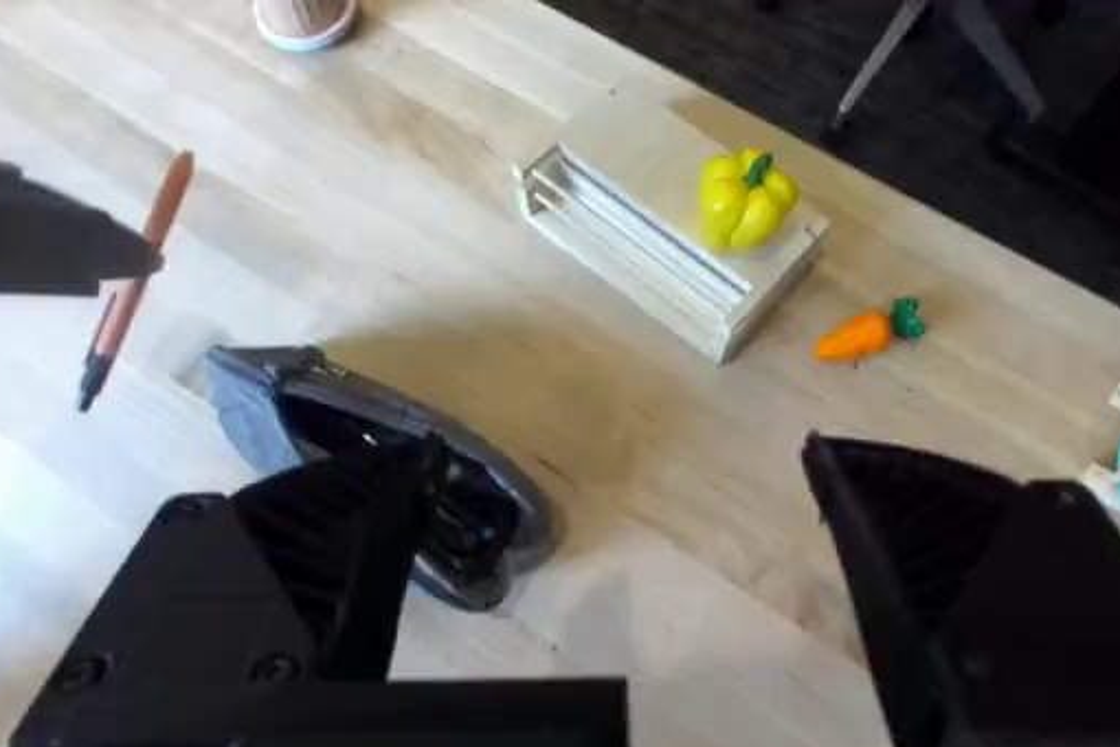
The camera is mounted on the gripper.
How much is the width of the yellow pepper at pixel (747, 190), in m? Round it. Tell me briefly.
The physical width of the yellow pepper at pixel (747, 190) comes out to 0.06 metres.
